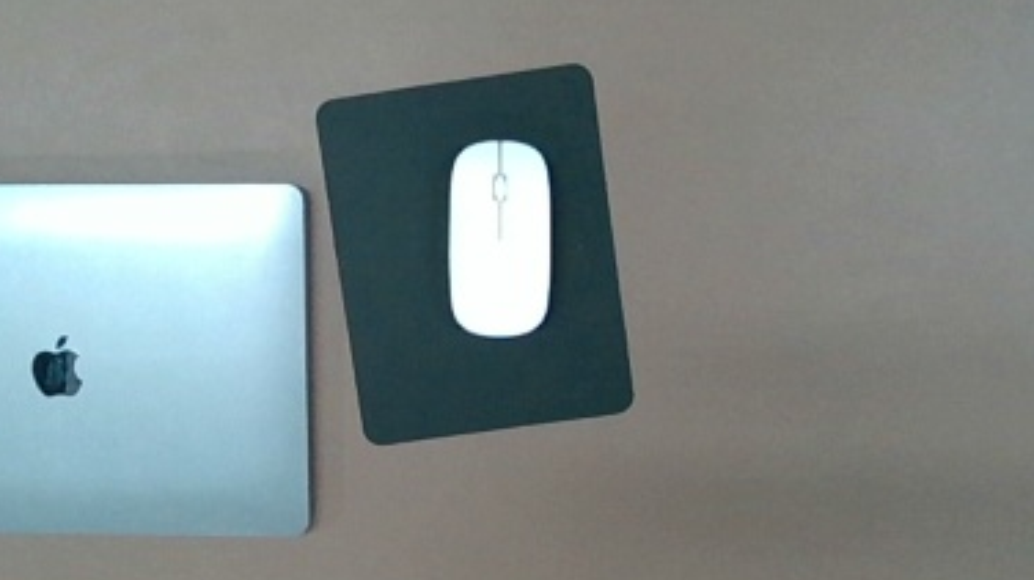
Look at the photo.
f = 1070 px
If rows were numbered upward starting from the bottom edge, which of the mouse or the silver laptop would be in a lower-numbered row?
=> The silver laptop
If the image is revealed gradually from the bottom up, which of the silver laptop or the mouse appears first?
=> The silver laptop
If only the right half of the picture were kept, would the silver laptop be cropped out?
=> Yes
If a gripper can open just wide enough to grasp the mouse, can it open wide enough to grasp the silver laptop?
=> No
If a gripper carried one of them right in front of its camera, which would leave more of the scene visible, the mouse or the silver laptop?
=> The mouse
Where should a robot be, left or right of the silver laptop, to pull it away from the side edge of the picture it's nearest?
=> Right
